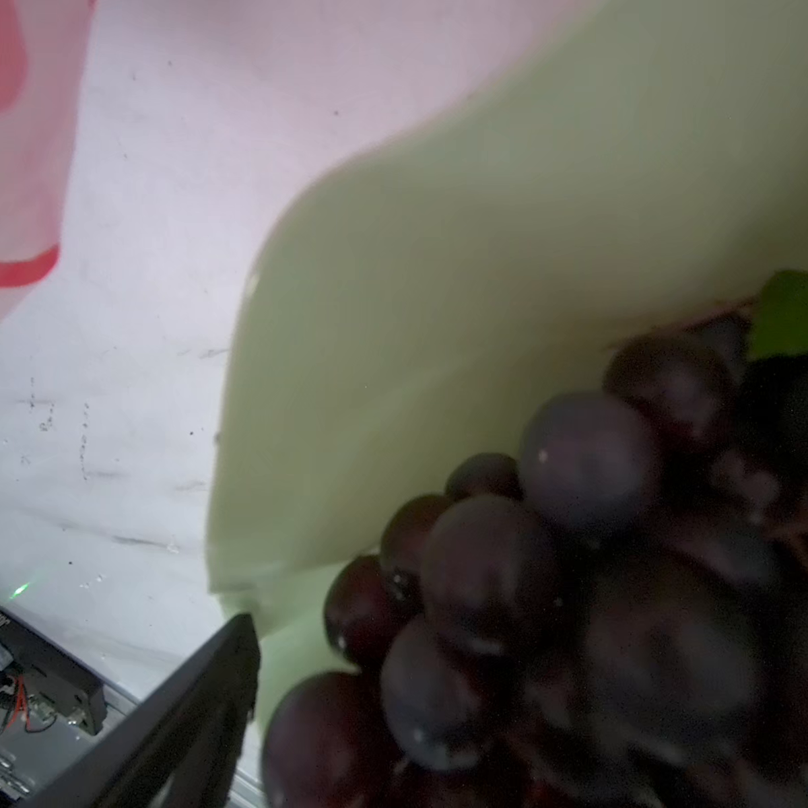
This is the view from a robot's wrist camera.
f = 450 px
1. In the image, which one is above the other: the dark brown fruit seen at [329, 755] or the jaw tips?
The jaw tips appear above the dark brown fruit seen at [329, 755] in the image.
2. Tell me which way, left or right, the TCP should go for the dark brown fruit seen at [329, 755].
The answer is left.
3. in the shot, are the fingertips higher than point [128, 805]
Yes.
